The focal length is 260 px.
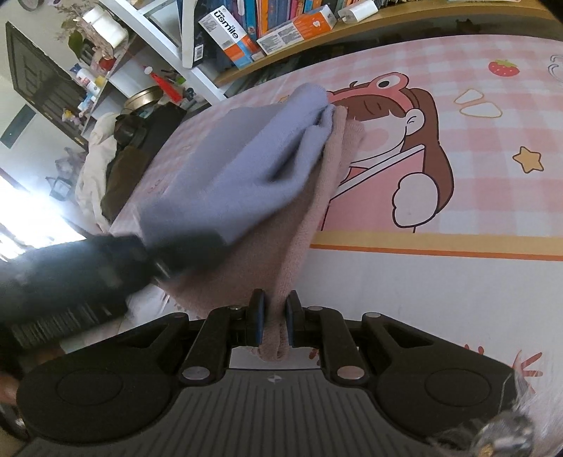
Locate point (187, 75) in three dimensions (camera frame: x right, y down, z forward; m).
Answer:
(-0.197, -0.364, 0.499)

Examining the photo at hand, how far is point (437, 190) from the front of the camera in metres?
0.147

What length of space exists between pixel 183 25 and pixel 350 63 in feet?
1.133

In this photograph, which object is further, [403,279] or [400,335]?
[403,279]

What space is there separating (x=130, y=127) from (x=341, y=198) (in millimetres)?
683

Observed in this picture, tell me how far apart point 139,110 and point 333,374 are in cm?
90.6

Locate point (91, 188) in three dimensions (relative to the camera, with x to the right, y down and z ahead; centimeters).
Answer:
(-55.8, -14.3, 65.8)

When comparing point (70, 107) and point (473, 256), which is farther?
point (70, 107)

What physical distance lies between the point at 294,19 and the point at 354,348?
50.4cm

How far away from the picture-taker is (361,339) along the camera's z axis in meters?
0.083

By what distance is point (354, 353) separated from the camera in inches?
2.53

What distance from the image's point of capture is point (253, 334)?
0.089m

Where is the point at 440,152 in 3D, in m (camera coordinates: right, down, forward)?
(0.123, -0.061, 0.158)

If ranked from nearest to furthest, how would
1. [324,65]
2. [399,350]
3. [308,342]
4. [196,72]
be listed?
[399,350], [308,342], [324,65], [196,72]

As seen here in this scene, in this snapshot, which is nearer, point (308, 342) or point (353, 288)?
point (308, 342)

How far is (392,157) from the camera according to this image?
183 millimetres

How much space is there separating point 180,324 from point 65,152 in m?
2.839

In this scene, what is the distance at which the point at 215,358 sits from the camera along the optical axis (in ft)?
0.206

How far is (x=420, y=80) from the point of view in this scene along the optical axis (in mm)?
207

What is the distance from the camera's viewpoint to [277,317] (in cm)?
13.2

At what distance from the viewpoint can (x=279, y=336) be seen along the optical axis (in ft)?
0.432

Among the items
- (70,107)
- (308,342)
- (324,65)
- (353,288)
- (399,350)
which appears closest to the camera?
(399,350)

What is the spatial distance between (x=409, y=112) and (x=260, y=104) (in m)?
0.264
